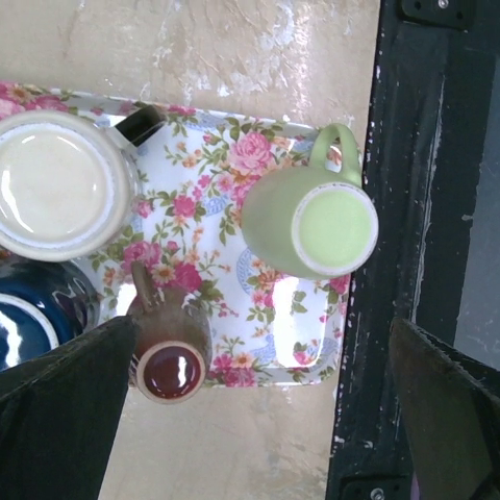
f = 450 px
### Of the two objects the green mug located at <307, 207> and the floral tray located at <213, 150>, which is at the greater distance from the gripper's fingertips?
The floral tray.

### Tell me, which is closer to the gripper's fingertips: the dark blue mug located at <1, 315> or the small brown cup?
The small brown cup.

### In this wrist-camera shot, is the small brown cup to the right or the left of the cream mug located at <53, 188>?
Right.

